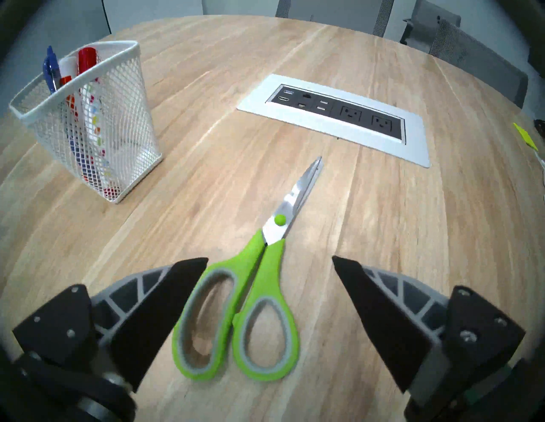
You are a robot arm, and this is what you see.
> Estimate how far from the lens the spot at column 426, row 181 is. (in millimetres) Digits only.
205
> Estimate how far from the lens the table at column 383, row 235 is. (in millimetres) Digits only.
167
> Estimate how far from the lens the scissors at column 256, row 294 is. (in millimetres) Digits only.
128
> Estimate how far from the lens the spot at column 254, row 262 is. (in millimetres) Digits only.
140
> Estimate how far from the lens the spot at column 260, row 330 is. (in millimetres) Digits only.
127
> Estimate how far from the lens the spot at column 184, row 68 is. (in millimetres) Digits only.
336
